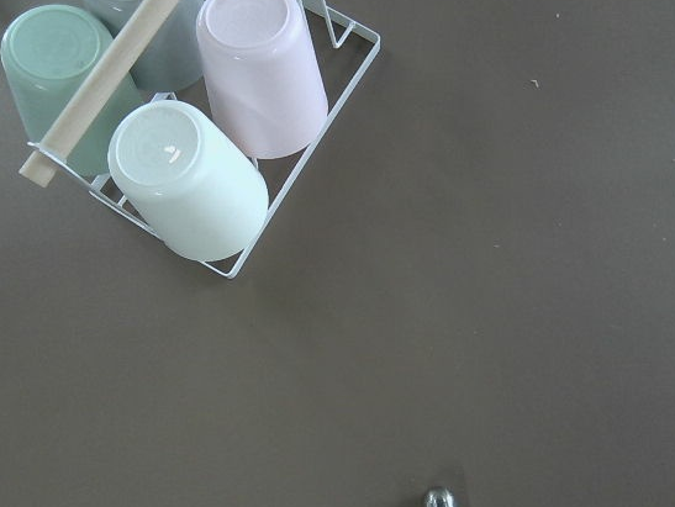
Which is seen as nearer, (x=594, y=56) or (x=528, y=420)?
(x=528, y=420)

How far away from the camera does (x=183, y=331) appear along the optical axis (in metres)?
0.43

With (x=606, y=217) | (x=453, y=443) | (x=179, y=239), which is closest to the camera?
(x=179, y=239)

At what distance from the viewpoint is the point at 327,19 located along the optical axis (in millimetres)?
415

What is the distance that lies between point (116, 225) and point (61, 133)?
7.00 inches

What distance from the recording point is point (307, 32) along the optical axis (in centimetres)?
31.8

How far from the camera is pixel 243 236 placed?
1.134 feet

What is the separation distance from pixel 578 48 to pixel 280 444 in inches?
15.30

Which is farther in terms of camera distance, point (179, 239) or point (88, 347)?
point (88, 347)

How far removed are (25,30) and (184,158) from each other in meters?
0.11

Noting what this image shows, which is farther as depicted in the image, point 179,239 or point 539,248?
point 539,248

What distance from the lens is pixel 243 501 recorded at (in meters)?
0.41

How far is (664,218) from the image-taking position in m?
0.44

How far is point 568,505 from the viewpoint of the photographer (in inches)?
15.77

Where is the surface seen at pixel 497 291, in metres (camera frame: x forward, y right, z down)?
(0.431, 0.120, 0.029)

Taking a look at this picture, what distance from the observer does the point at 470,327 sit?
1.399 feet

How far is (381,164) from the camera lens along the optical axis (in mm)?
453

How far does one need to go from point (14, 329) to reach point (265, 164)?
0.23 m

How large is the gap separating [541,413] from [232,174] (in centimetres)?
27.8

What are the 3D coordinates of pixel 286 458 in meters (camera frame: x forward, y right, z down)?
(0.412, -0.036, 0.148)

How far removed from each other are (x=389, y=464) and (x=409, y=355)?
78mm

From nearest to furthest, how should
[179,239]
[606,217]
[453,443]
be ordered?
[179,239] → [453,443] → [606,217]

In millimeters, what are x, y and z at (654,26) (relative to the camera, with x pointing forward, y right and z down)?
(469, 258, -185)
